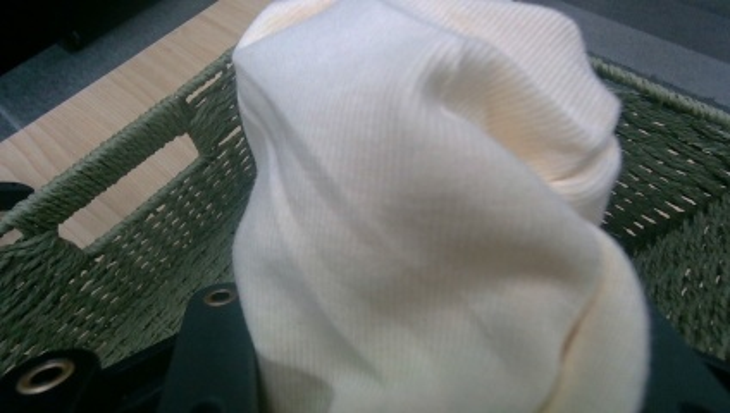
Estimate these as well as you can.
the cloth seen at x=414, y=214–pixel x=534, y=100 distance (inches): 1
farther item, pixel x=155, y=61 vs pixel x=550, y=348: pixel x=155, y=61
the cloth seen at x=414, y=214 depth (inches): 2
farther item, pixel x=80, y=141 vs pixel x=534, y=100: pixel x=80, y=141
range pixel x=550, y=348 to pixel x=80, y=141 (inches): 15
